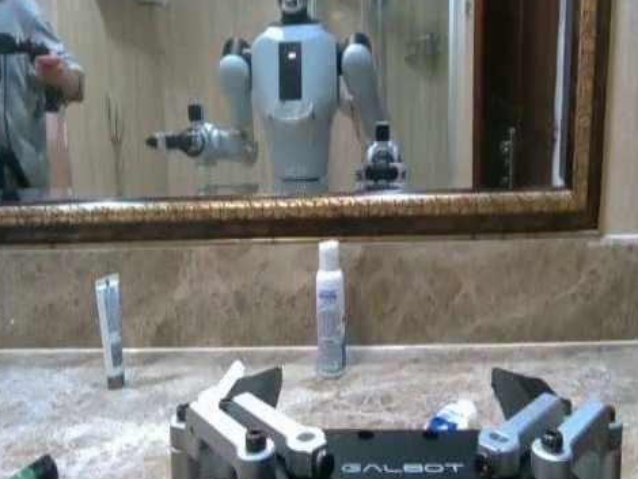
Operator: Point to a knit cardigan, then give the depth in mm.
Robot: I can't tell, because I don't see any knit cardigan.
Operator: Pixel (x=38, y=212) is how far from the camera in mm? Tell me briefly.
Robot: Maybe 704 mm.
